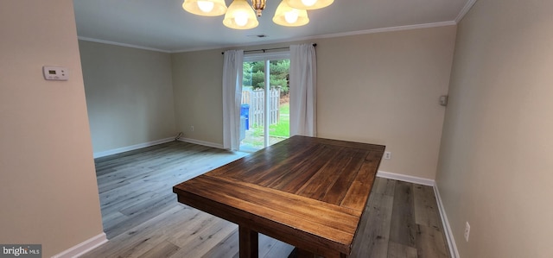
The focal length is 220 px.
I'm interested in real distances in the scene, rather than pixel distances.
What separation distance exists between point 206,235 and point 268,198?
1.27m

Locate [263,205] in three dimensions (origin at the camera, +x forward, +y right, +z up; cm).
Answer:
(105, -6, -36)

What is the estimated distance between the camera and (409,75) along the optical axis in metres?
3.01

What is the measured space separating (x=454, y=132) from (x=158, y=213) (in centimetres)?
316

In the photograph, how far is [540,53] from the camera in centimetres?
94

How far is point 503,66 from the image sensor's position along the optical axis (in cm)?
127

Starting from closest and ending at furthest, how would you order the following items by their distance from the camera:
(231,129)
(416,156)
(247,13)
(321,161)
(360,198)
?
1. (360,198)
2. (247,13)
3. (321,161)
4. (416,156)
5. (231,129)

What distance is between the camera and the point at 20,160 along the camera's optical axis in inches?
58.7

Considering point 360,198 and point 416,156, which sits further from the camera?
point 416,156

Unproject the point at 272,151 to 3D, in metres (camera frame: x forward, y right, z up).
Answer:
(2.00, -0.03, -0.20)

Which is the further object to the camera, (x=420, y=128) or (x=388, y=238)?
(x=420, y=128)

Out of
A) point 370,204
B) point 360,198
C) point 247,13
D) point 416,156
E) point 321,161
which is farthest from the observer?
point 416,156

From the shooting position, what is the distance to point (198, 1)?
1289 mm

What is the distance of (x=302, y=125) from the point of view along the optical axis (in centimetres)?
379

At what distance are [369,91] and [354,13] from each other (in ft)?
3.95

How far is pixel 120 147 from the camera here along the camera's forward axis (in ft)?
15.1

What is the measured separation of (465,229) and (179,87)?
18.1 ft

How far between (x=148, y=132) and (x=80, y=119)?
361 centimetres

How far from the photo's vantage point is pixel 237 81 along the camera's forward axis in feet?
14.6

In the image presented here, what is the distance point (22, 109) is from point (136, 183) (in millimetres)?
1908

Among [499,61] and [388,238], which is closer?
[499,61]

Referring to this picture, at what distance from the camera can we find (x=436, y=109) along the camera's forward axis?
291 cm

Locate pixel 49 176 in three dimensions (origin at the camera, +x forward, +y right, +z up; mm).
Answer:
(1618, -1637, -343)
